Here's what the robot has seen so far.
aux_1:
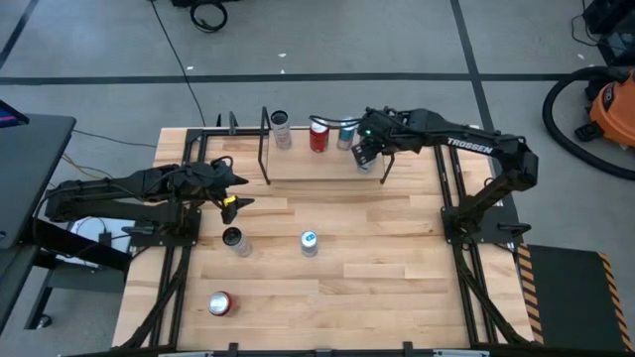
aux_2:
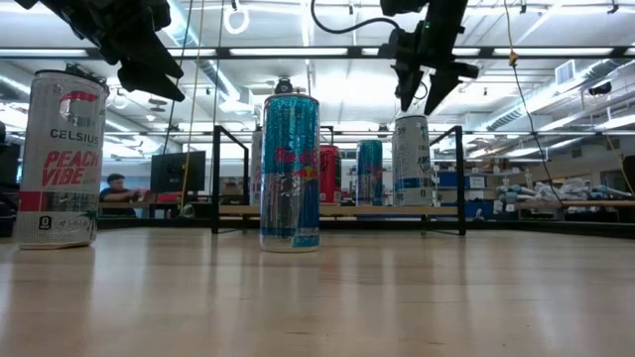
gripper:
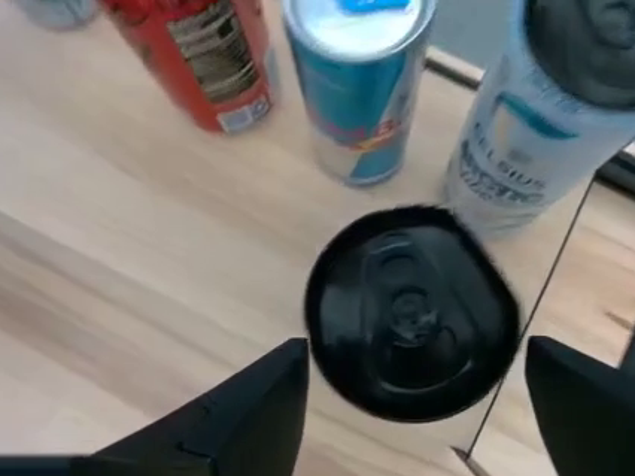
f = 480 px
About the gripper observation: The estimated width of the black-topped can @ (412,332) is 2.0 inches.
